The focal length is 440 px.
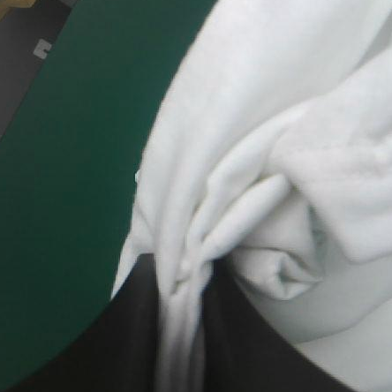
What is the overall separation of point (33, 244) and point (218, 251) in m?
0.452

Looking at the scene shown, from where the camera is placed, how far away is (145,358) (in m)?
0.076

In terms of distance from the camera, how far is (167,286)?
9.5cm

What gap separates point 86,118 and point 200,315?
1.451 feet

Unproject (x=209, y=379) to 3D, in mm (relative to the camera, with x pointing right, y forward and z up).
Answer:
(3, 88, -35)

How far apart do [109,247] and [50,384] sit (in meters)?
0.356

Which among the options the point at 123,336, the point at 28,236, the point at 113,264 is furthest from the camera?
the point at 28,236

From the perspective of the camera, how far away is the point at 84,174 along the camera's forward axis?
47.4cm

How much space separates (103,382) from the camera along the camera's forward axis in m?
0.065

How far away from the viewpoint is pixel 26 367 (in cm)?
44.4

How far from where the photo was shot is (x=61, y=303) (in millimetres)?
438

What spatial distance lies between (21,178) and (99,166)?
0.536ft

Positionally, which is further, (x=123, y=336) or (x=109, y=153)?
(x=109, y=153)

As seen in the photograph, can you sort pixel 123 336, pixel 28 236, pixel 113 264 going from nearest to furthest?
pixel 123 336 < pixel 113 264 < pixel 28 236

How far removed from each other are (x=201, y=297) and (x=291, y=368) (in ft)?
0.098

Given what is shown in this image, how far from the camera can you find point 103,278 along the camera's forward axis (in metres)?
0.408

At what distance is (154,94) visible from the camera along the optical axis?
0.430m

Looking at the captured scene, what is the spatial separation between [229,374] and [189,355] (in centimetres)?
2.8

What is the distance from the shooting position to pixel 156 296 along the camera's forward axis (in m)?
0.097

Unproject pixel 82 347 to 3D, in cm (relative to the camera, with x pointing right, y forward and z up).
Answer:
(-1.9, 7.6, -2.6)

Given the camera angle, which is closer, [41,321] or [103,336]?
[103,336]

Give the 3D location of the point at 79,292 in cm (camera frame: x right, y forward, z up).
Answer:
(-11.4, 42.5, -9.4)
